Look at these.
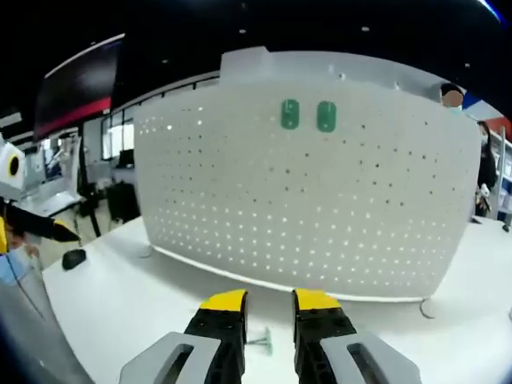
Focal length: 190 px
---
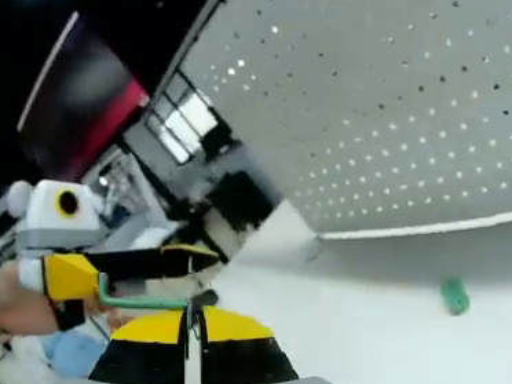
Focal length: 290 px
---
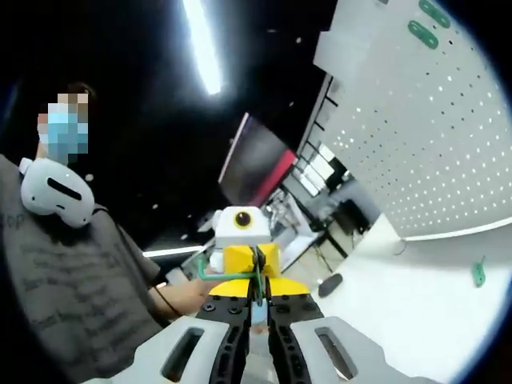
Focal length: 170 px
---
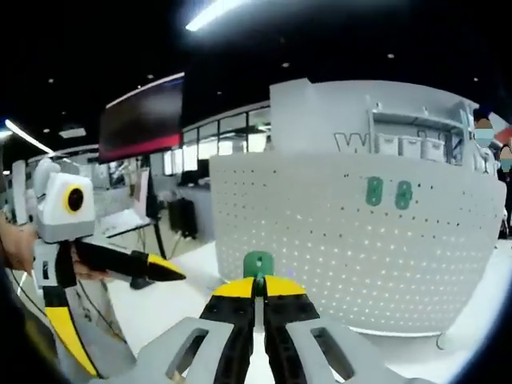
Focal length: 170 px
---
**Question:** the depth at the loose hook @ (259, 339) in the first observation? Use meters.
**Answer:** 0.219 m or so.

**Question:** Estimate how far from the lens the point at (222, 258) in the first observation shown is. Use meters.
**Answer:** It's roughly 0.359 m from the lens.

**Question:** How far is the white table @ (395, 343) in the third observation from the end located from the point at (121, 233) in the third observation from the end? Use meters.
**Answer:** Roughly 4.559 m in a straight line.

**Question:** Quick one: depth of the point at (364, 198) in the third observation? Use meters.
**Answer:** It's roughly 2.100 m from the lens.

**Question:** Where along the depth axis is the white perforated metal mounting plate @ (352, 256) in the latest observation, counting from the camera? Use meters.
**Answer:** Somewhere near 0.249 m.

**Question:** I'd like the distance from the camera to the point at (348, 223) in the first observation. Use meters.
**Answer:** 0.255 m or so.

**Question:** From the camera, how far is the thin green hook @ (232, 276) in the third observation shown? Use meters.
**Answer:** Roughly 0.105 m.

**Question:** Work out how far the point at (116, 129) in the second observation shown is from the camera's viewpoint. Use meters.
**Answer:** It's about 0.704 m away.

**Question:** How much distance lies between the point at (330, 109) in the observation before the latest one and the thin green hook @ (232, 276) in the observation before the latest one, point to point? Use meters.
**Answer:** 4.417 m or so.

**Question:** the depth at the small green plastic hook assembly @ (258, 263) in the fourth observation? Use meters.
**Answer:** 0.125 m or so.

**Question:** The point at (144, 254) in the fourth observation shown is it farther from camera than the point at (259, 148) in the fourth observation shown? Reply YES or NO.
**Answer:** NO

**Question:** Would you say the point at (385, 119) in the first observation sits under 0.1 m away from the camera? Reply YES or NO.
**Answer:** NO

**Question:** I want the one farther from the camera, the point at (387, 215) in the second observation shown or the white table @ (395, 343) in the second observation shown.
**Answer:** The point at (387, 215) in the second observation shown is farther.

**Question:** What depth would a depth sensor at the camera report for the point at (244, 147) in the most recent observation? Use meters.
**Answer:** That's 4.009 m.

